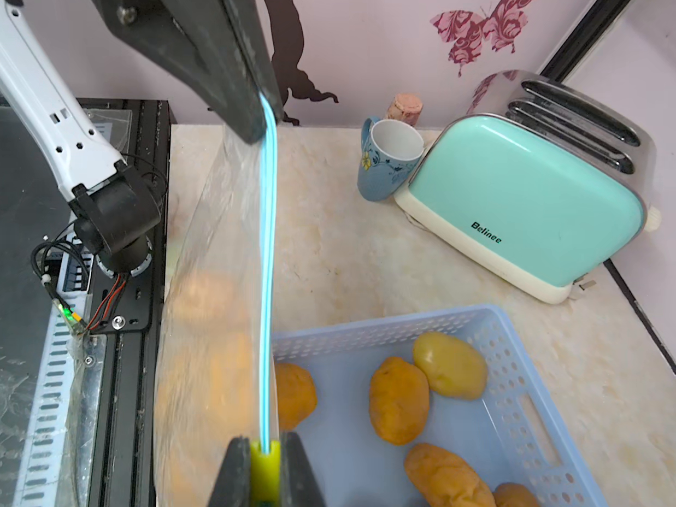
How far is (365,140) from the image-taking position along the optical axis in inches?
24.50

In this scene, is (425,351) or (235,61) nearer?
(235,61)

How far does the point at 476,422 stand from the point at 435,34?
57.2 centimetres

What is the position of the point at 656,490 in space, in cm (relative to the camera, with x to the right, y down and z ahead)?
(36.2, 25.9, 51.7)

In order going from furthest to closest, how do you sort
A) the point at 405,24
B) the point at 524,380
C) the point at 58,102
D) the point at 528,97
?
1. the point at 405,24
2. the point at 528,97
3. the point at 524,380
4. the point at 58,102

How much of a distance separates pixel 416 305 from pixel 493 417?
5.99 inches

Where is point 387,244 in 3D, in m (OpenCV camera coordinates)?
(0.069, -0.014, 0.594)

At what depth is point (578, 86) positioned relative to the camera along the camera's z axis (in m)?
0.761

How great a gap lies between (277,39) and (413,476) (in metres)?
0.613

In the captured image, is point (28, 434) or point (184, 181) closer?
point (28, 434)

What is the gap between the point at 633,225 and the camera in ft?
1.616

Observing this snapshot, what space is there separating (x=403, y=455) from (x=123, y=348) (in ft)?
1.136

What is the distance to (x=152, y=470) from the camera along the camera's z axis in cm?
35.8

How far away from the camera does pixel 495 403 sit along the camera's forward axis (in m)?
0.488

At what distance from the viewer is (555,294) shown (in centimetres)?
59.0

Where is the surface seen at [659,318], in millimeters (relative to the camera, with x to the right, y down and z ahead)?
(477, 92, 670)

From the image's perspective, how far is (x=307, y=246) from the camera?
0.552 metres

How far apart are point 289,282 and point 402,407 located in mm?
203

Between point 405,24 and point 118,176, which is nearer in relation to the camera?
point 118,176

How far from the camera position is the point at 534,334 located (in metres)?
0.585

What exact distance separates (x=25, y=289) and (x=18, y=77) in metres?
0.245

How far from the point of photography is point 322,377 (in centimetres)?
45.7

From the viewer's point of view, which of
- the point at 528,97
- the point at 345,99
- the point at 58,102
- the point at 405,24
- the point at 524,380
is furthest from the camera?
the point at 345,99
